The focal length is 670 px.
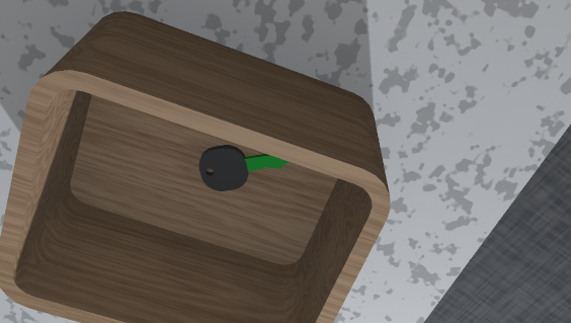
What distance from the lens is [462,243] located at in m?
0.346

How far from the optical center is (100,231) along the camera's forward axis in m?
0.326

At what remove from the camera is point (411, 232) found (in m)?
0.344

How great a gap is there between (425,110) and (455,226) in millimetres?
68

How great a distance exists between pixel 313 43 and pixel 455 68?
0.066m

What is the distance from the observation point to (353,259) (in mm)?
262

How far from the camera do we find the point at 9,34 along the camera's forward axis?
30.3 cm

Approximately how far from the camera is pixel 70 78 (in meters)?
0.231

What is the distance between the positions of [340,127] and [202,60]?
0.208ft

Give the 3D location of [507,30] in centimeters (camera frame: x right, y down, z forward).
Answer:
(9.9, -5.8, 29.3)

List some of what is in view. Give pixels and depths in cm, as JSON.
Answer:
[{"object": "bin", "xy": [151, 211], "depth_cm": 34.1}, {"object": "key", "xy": [232, 166], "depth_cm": 32.3}]

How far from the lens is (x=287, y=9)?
29.3 centimetres

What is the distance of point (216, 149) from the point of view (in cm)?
31.9

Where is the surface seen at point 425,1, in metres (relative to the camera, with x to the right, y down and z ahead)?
(0.061, -0.070, 0.289)
